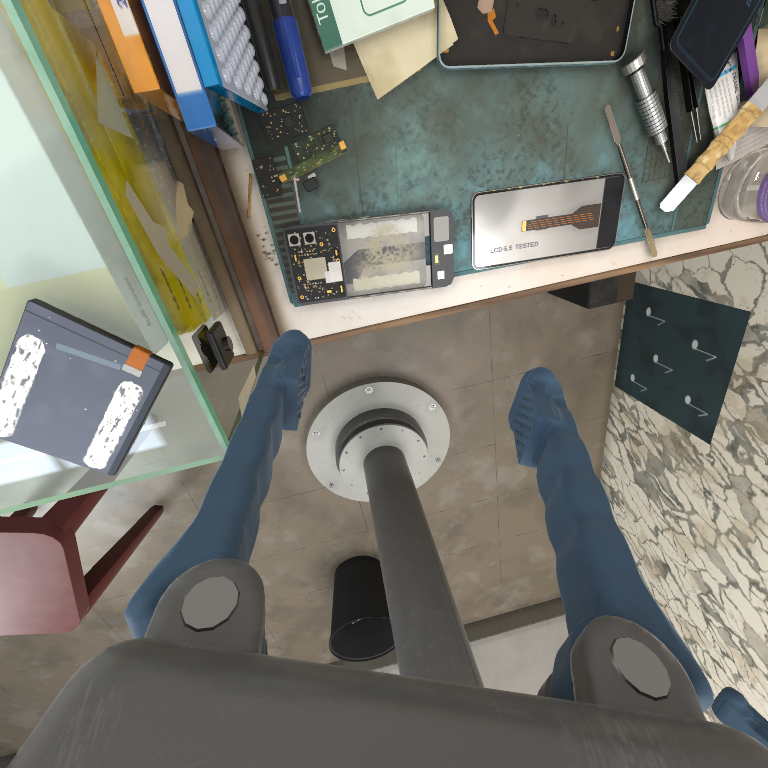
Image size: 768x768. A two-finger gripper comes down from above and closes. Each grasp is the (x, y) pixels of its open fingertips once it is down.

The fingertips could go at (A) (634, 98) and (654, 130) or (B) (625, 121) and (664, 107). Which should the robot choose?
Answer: B

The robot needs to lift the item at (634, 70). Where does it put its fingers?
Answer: [[629, 130], [663, 99]]

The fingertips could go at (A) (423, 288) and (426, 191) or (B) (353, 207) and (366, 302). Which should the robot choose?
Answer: B

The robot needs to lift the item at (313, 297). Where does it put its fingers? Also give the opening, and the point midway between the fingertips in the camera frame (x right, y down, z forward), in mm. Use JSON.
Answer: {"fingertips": [[364, 302], [377, 207]], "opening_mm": 90, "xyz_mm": [-13, -124, 357]}

